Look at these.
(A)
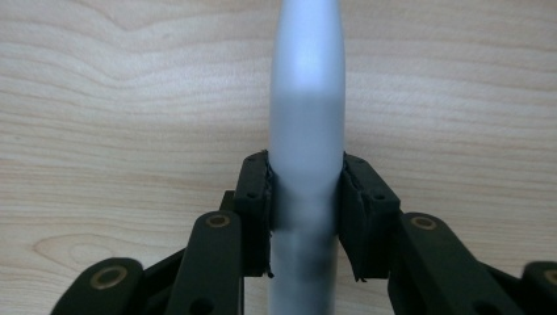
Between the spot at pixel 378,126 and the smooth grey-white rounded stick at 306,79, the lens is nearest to the smooth grey-white rounded stick at 306,79.
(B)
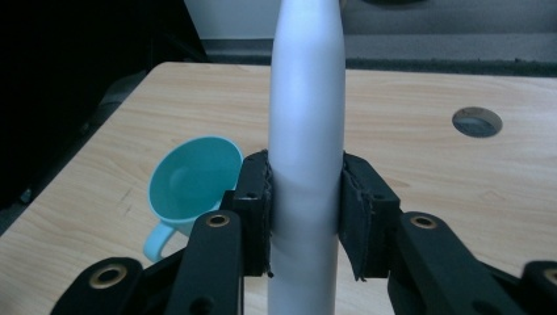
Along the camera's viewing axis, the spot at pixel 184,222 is 210 mm out.
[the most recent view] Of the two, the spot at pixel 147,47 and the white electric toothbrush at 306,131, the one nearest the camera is the white electric toothbrush at 306,131.
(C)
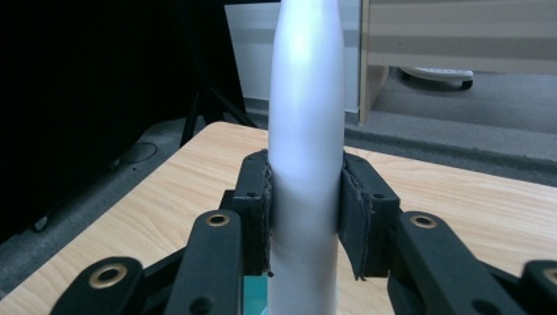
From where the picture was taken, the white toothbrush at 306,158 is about 86 mm away.
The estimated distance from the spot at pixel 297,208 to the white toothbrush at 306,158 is 16 mm.
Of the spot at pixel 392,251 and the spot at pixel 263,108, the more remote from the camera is the spot at pixel 263,108.
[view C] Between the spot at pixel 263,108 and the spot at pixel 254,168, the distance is 1698 mm.
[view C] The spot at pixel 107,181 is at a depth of 1404 mm.
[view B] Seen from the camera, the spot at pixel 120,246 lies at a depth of 333 mm.
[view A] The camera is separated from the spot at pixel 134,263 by 60 mm.
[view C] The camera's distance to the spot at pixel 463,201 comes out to 339 mm.
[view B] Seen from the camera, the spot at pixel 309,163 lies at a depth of 85 mm.
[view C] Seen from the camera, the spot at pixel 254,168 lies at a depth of 90 mm.
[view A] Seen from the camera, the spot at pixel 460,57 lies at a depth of 137 mm.
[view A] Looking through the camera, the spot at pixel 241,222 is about 75 mm away.
